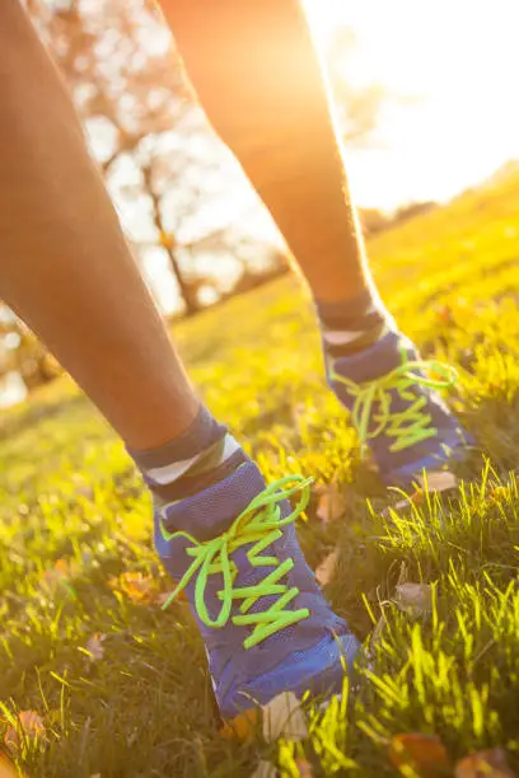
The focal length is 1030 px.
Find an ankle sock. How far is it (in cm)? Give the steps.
Pixel: (191, 460)
Edge pixels: (146, 483), (234, 439)
Size in the image = sqrt((234 - 146)^2 + (483 - 439)^2) = 98 px
Actual size ≈ 8.8 cm
Distance from the camera = focal length * actual size / size in the image = 1030 * 8.8 / 98 = 92.5 cm
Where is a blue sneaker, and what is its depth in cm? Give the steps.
Pixel: (255, 591)
Edge pixels: (211, 487), (298, 696)
Size in the image = sqrt((298 - 211)^2 + (696 - 487)^2) = 226 px
Actual size ≈ 20.1 cm
Distance from the camera = focal length * actual size / size in the image = 1030 * 20.1 / 226 = 91.6 cm
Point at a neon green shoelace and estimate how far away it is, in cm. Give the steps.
Pixel: (221, 563)
Edge pixels: (219, 628), (288, 476)
Size in the image = sqrt((288 - 219)^2 + (628 - 476)^2) = 167 px
Actual size ≈ 15.0 cm
Distance from the camera = focal length * actual size / size in the image = 1030 * 15.0 / 167 = 92.5 cm
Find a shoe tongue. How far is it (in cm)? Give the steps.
Pixel: (215, 504)
Edge pixels: (171, 532), (262, 477)
Size in the image = sqrt((262 - 171)^2 + (532 - 477)^2) = 106 px
Actual size ≈ 9.6 cm
Distance from the camera = focal length * actual size / size in the image = 1030 * 9.6 / 106 = 93.3 cm
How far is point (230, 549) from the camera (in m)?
0.925
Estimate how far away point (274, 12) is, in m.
1.013
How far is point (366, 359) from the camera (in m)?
1.144
